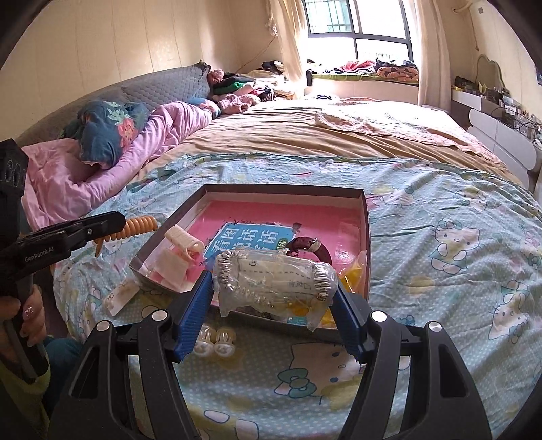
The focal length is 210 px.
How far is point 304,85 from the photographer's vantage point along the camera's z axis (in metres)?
2.122

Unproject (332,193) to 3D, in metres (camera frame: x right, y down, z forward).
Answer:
(0.104, -0.048, 0.326)

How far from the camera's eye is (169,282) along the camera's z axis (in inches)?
10.32

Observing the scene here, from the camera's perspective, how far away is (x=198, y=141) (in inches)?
35.88

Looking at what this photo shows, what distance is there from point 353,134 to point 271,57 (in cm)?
245.3

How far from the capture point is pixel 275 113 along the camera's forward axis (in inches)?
44.05

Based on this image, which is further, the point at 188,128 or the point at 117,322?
the point at 188,128

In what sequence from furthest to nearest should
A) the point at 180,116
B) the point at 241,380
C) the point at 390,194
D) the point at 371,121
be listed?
the point at 180,116 > the point at 371,121 > the point at 390,194 > the point at 241,380

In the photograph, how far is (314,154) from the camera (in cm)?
54.4

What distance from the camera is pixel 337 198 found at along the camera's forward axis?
32.6 cm

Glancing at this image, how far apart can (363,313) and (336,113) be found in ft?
3.535

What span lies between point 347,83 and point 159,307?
2.936 m

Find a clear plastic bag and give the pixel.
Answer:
[274, 281]

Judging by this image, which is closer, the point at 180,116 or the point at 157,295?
the point at 157,295

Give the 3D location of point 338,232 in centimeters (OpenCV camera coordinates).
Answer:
(10.1, 1.4, 29.0)

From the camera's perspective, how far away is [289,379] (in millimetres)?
150

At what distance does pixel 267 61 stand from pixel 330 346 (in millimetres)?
3060

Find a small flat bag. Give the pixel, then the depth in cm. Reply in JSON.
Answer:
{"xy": [120, 298], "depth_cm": 23.2}

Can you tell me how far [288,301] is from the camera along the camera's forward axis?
0.099m
